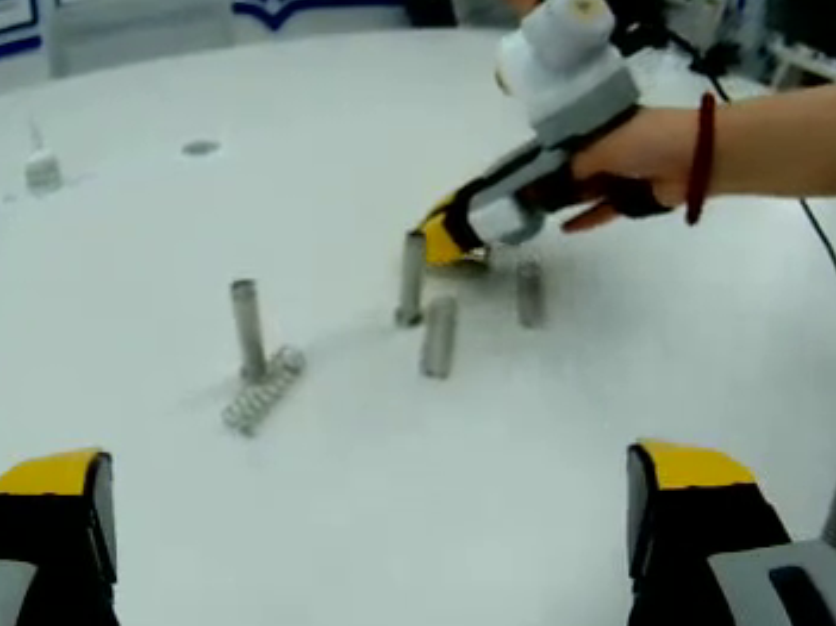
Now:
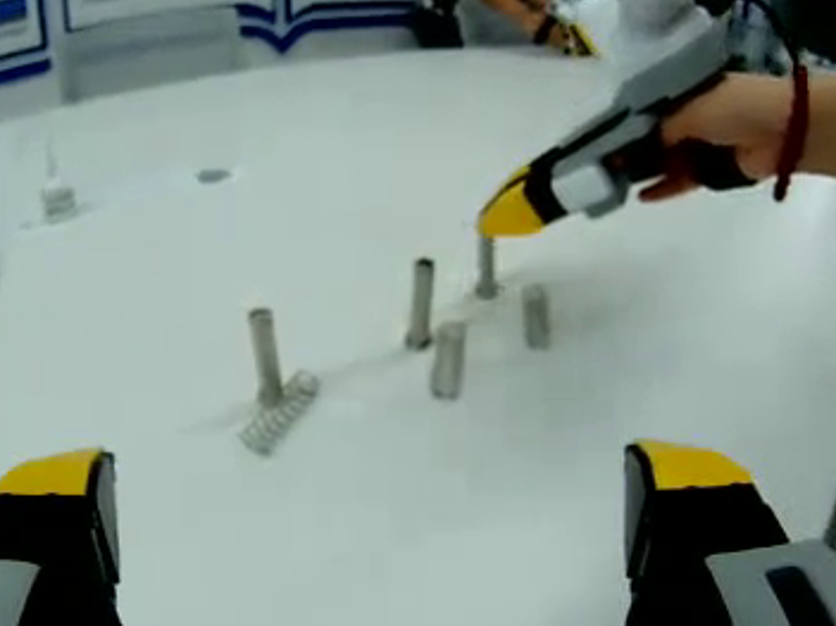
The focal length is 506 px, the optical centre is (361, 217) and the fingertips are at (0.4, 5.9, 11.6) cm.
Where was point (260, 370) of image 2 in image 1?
[243, 345]
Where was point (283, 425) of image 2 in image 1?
[267, 403]
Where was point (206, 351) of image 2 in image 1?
[188, 325]
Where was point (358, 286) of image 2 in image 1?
[346, 260]
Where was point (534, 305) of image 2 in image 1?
[528, 283]
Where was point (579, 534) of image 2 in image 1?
[576, 525]
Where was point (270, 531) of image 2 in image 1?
[254, 516]
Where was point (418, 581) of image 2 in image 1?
[408, 570]
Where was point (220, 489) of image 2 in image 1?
[207, 470]
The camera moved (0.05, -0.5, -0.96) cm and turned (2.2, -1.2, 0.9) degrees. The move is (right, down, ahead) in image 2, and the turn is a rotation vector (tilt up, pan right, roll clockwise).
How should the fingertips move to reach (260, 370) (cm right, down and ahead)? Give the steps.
In image 1: (243, 345)
Lens distortion: small
Without the rotation = (243, 345) rotated by (-2.2, 1.2, -0.9) degrees = (255, 367)
Parallax in x = 255 - 260 = -5 px, too small to triangulate
Depth: about 24.4 cm
Right of the camera: about -5.1 cm
Down from the camera: about 7.7 cm
From the fingertips = (right, down, depth) - fingertips = (-5.1, 7.7, 24.4) - (0.4, 5.9, 11.6) = (-5.5, 1.8, 12.8) cm
Between the fingers? no
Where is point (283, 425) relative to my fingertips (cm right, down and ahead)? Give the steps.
In image 1: (267, 403)
Lens distortion: small
Without the rotation = (267, 403) rotated by (-2.2, 1.2, -0.9) degrees = (280, 426)
Parallax in x = 280 - 283 = -3 px, too small to triangulate
Depth: about 24.1 cm
Right of the camera: about -4.0 cm
Down from the camera: about 10.7 cm
From the fingertips = (right, down, depth) - fingertips = (-4.0, 10.7, 24.1) - (0.4, 5.9, 11.6) = (-4.4, 4.8, 12.5) cm
Between the fingers? no
